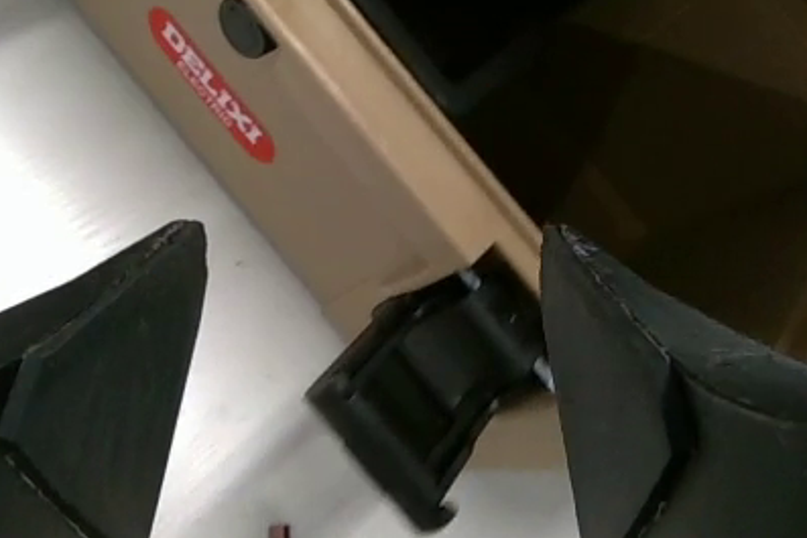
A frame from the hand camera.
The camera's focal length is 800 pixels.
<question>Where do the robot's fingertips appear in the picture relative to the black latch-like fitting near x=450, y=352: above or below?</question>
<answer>above</answer>
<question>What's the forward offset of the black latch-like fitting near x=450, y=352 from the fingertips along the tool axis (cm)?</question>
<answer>roughly 2.2 centimetres</answer>
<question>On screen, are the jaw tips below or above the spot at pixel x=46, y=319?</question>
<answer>above</answer>
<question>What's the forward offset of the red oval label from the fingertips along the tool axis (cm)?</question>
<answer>roughly 13.2 centimetres</answer>
